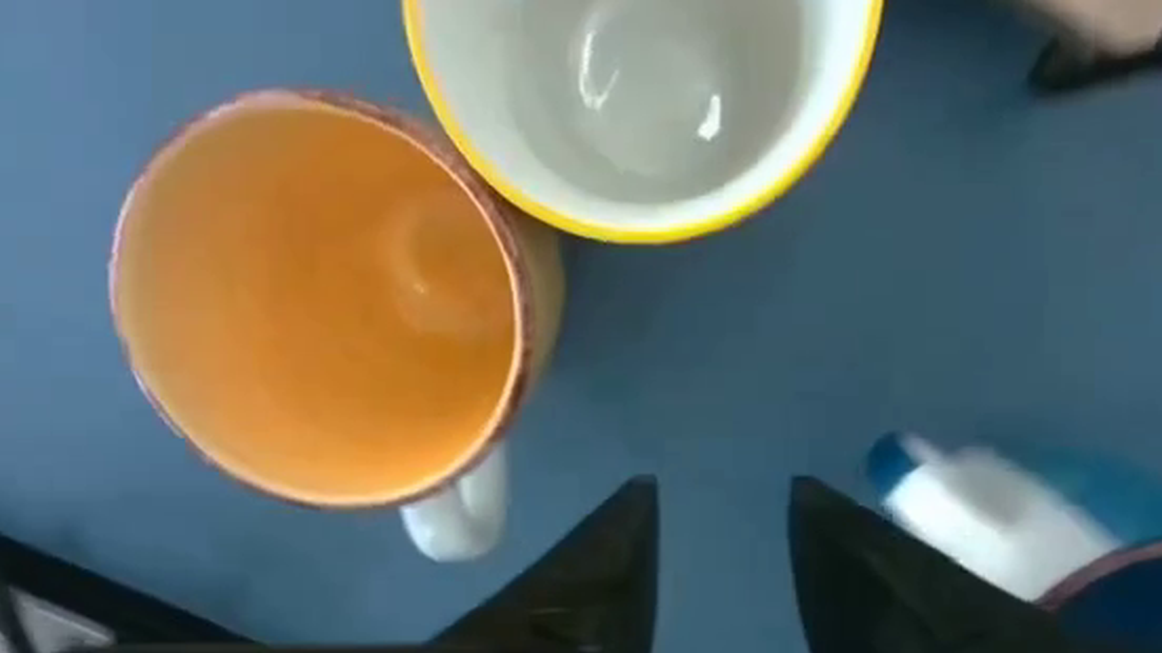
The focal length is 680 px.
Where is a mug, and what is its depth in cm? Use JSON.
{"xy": [335, 287], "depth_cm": 18.3}
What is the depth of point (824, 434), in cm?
23.0
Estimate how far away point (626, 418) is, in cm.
22.9
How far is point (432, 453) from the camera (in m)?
0.15
